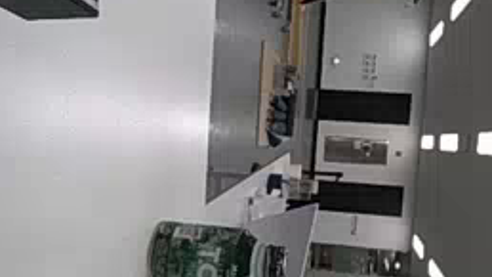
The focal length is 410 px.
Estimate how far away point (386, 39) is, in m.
8.926
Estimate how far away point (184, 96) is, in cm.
46.6
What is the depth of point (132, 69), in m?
0.351
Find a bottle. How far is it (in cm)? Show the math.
Location: (206, 258)
Edges: (151, 253), (284, 265)
Size in the image = sqrt((284 - 151)^2 + (265 - 253)^2) = 134 px
True size ≈ 12.9 cm
Distance = focal length * true size / size in the image = 410 * 12.9 / 134 = 39.5 cm
